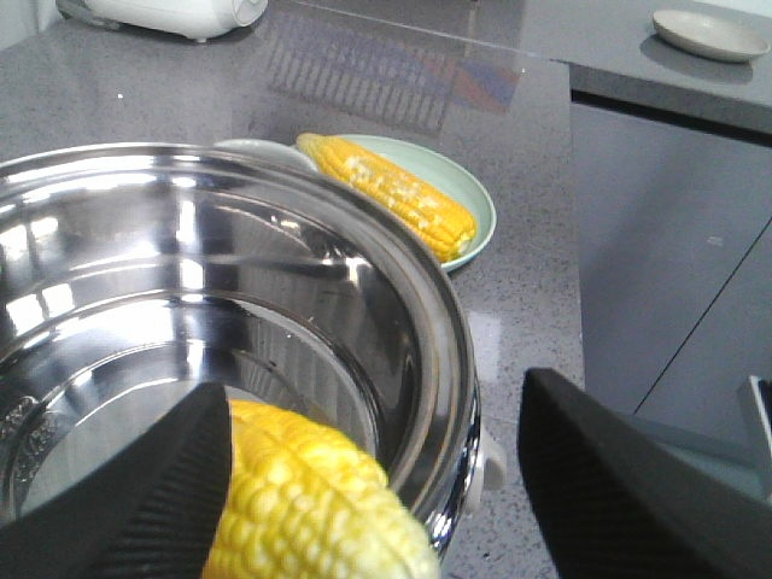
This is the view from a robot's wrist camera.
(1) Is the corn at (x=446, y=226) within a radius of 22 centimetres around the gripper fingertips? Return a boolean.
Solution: False
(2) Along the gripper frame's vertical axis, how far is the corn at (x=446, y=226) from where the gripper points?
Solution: Down: 6.6 centimetres
